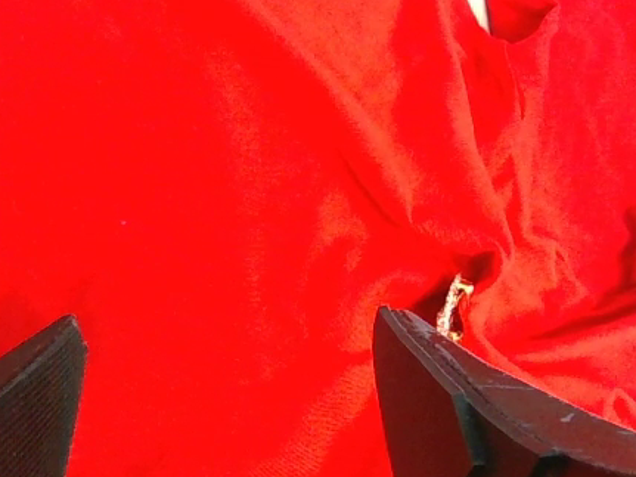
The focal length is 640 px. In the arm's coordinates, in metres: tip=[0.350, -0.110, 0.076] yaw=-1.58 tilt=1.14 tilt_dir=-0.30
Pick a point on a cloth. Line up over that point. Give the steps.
Cloth: at (154, 111)
Where the gripper would land: (140, 336)
Offset right in the picture: about 0.000 m
Offset up in the picture: about 0.072 m
Picture right, in the arm's axes = (cos(yaw), sin(yaw)) = (cos(-1.58), sin(-1.58)) = (-0.009, -1.000)
Picture up, in the arm's axes = (-sin(yaw), cos(yaw)) = (1.000, -0.009)
Move = offset right * picture right + offset up * picture up = 0.000 * (-0.009, -1.000) + 0.072 * (1.000, -0.009) = (0.072, -0.001) m
Target = tip + move = (0.350, -0.110) + (0.072, -0.001) = (0.422, -0.111) m
Distance to move = sqrt(0.072^2 + (-0.001)^2) = 0.072 m
Lined up already (within 0.02 m)? 0.072 >= 0.02, so no
